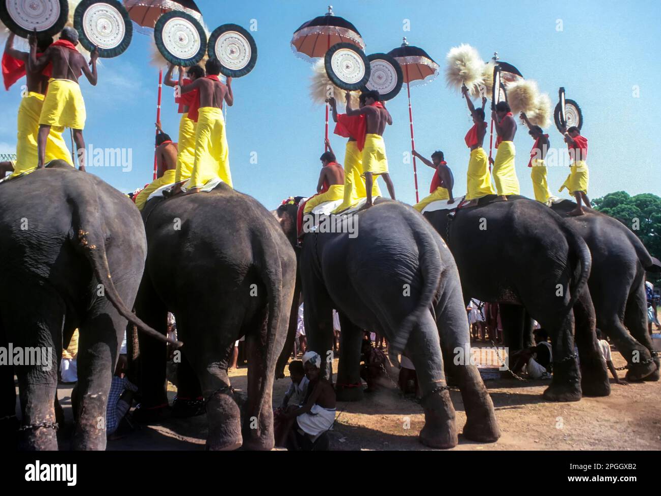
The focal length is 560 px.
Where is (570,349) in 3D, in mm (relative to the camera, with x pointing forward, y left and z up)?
(7378, -3155, -1333)

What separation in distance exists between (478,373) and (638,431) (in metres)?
2.06

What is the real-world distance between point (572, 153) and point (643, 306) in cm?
315

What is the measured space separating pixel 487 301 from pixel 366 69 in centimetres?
387

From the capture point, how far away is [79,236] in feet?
13.2

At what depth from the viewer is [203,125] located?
632 centimetres

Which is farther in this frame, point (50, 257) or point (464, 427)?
point (464, 427)

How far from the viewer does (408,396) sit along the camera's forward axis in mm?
7968

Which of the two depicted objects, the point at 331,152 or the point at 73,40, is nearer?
the point at 73,40

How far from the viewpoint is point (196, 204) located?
17.8 ft

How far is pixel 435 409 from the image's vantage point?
5.34 meters

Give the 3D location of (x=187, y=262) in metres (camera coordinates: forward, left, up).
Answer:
(4.96, 1.27, -0.13)

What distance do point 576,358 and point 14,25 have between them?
7502 millimetres

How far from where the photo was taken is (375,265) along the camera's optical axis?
585 cm

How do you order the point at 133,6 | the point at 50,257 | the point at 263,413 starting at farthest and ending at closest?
the point at 133,6, the point at 263,413, the point at 50,257

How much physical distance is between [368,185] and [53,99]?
3.65 metres

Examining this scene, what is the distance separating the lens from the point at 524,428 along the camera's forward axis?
243 inches

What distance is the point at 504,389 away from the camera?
8444mm

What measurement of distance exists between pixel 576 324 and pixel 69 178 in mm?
6766

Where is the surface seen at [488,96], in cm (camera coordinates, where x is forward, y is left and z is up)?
(1082, -305, 293)

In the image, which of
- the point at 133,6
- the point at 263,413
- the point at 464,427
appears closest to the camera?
the point at 263,413
